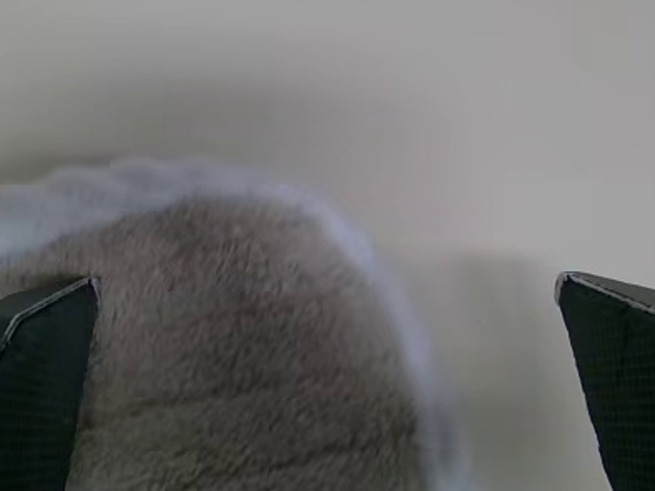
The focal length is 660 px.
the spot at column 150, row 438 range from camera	0.09 metres.
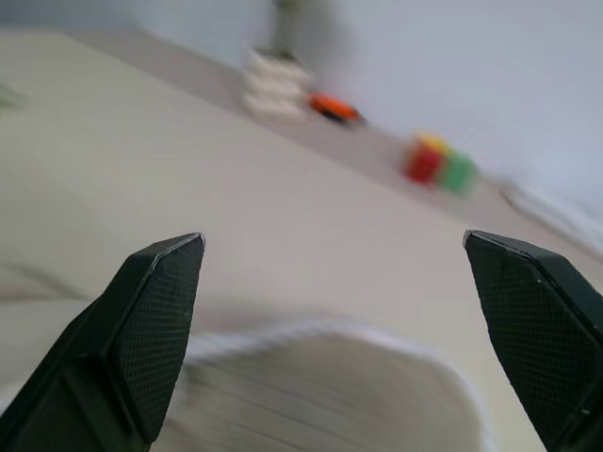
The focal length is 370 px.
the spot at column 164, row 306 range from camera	0.08 metres.
